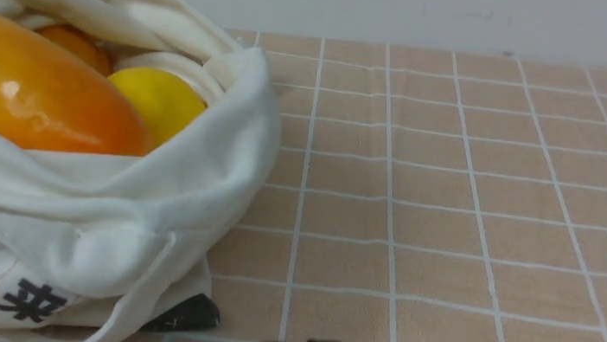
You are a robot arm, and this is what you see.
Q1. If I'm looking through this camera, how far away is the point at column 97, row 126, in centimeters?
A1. It's about 27.7 centimeters away.

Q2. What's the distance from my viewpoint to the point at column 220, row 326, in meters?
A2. 0.333 meters, roughly.

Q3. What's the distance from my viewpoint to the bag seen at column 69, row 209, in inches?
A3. 10.1 inches, roughly.

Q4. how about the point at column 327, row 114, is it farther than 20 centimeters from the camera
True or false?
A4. True.

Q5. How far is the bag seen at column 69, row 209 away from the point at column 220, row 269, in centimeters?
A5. I get 11.8 centimeters.

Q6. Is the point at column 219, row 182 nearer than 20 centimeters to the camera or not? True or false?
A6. False.

